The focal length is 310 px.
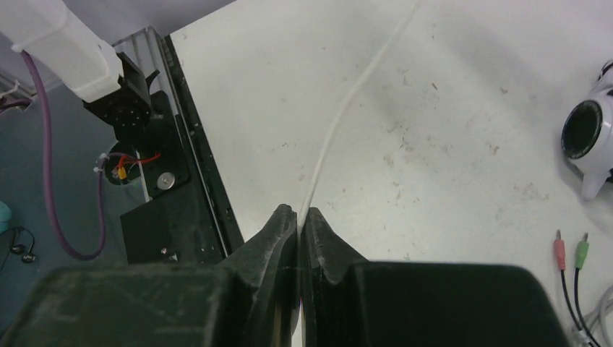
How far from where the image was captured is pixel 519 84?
0.44 metres

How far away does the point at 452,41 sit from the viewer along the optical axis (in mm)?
491

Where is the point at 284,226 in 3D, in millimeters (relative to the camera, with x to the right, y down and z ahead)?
(-7, 19, 112)

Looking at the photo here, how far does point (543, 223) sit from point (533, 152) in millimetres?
92

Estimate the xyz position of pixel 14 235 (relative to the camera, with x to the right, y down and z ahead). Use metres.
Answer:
(-0.458, 0.099, 0.491)

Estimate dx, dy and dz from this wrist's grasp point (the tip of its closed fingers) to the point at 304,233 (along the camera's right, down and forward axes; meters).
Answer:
(0.003, 0.005, -0.027)

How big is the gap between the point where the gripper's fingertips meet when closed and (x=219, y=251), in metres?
0.31

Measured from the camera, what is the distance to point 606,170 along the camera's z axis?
32.1 centimetres

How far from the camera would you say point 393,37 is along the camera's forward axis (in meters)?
0.52

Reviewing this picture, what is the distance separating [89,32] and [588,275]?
60.8cm

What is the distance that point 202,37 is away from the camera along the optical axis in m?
0.61

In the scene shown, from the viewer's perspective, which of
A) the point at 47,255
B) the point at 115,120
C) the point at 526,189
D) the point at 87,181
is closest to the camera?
the point at 526,189

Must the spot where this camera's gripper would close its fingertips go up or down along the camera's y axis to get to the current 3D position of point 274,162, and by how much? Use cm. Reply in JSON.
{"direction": "up", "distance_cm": 3.4}

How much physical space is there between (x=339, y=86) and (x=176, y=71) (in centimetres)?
31.6

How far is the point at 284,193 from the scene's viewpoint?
44.3cm

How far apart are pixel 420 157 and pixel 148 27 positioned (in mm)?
605

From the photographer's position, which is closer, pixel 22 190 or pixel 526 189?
pixel 526 189

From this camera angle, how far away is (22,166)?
56.3cm

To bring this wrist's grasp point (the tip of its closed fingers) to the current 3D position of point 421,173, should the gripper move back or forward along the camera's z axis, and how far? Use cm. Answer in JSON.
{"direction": "forward", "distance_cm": 26.6}

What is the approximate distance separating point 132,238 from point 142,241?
18 millimetres

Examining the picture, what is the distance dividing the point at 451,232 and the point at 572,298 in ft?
0.43

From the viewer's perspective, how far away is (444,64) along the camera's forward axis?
0.48 m

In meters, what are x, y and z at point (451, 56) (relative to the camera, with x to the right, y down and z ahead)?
(0.227, -0.180, 0.481)

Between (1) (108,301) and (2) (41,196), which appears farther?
(2) (41,196)

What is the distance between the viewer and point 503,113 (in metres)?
0.43

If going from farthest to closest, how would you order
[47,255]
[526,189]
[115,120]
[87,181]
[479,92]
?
1. [87,181]
2. [47,255]
3. [479,92]
4. [115,120]
5. [526,189]

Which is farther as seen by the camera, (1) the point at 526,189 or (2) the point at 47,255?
(2) the point at 47,255
